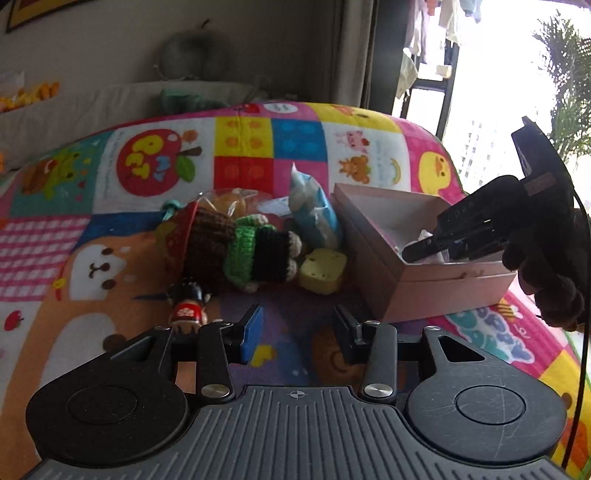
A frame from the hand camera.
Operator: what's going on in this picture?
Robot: a black gripper faces a pile of small things and a box on a colourful cartoon-patterned mat, with another black gripper reaching in from the right.
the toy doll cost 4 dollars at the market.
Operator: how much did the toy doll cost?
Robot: it cost 4 dollars.
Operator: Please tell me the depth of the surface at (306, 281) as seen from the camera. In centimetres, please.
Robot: 25.9 centimeters
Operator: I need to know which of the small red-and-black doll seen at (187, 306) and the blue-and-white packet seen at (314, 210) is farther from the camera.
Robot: The blue-and-white packet
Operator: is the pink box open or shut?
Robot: the pink box is open.
